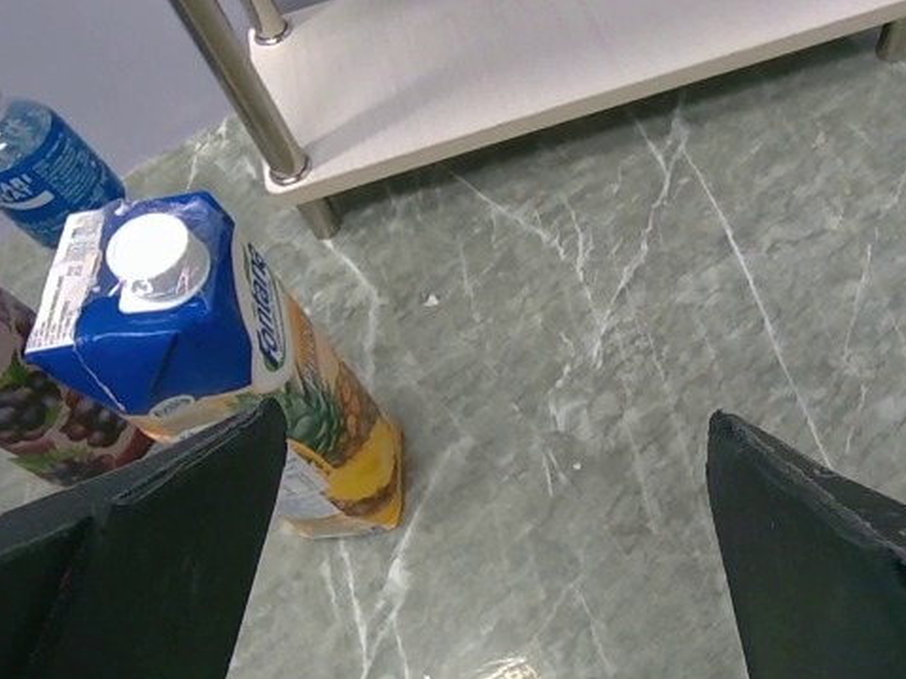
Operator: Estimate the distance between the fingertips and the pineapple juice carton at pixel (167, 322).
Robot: Around 15.8 centimeters, I'd say.
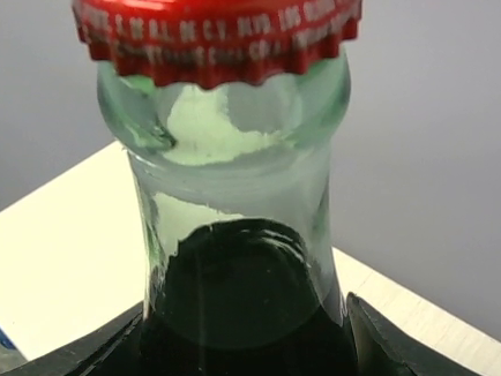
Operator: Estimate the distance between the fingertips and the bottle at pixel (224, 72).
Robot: Around 9.9 centimeters, I'd say.
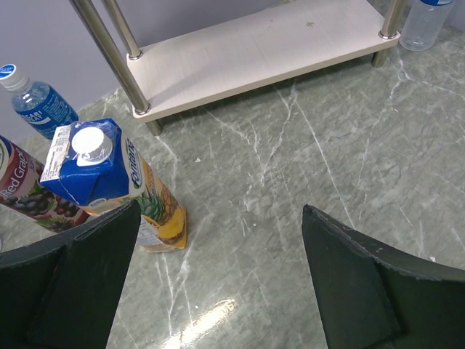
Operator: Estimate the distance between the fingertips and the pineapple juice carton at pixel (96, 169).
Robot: Around 15.2 centimeters, I'd say.
